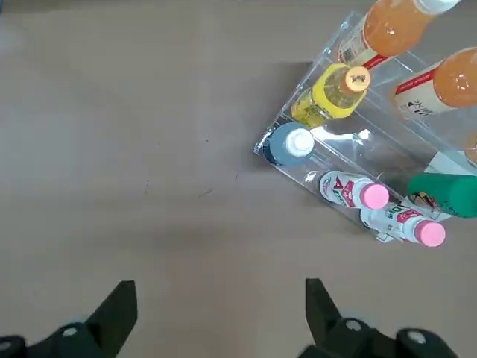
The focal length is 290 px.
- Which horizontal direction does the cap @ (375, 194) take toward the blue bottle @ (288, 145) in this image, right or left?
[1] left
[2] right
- 1
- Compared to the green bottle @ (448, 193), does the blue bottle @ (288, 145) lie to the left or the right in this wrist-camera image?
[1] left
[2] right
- 1
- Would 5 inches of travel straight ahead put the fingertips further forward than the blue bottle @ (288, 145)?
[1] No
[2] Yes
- 1
